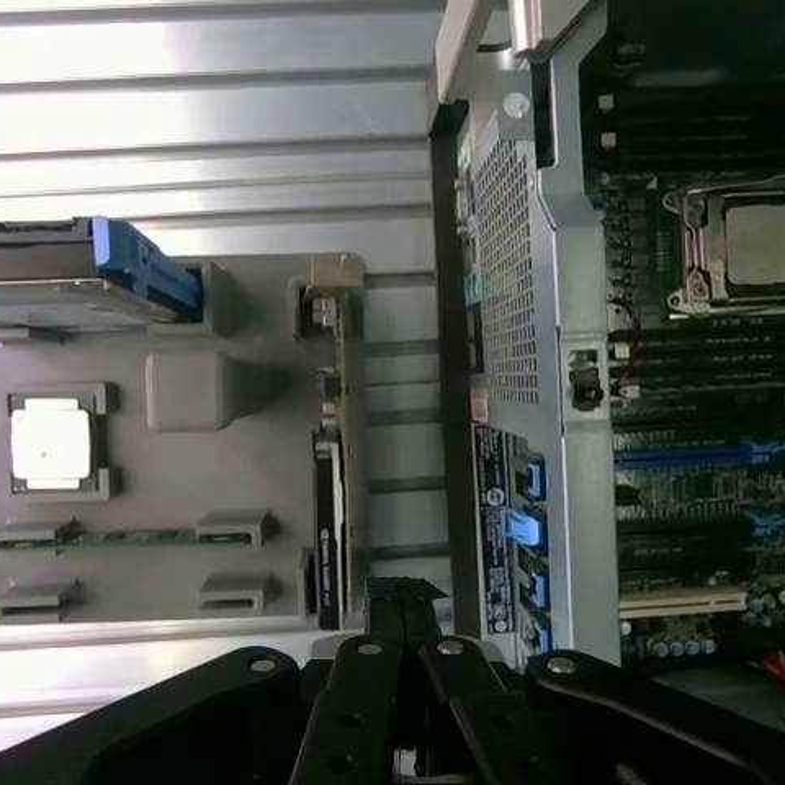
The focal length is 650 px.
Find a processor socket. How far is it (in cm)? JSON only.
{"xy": [754, 236], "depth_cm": 35.3}
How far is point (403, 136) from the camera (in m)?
0.373
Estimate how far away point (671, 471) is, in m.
0.364
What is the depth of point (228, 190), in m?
0.373
